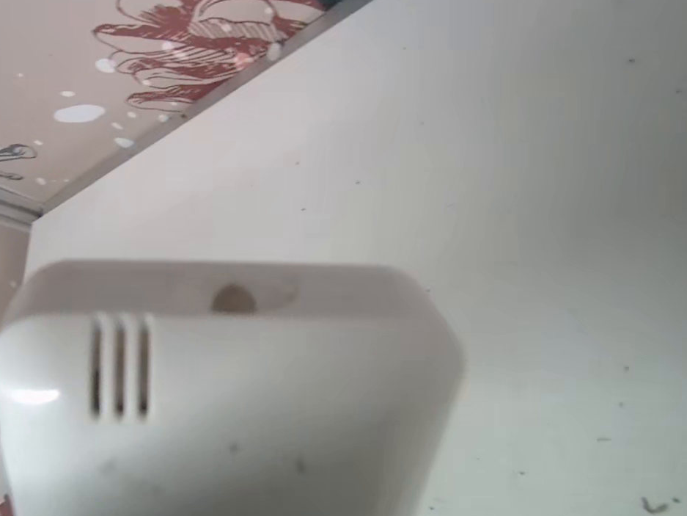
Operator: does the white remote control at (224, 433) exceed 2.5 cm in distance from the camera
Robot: yep
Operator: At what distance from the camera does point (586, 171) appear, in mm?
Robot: 240 mm
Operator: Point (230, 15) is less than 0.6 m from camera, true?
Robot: yep
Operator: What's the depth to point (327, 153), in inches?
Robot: 13 in
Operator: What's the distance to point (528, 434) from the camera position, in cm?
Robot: 22 cm
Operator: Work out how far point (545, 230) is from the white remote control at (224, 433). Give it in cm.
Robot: 21 cm
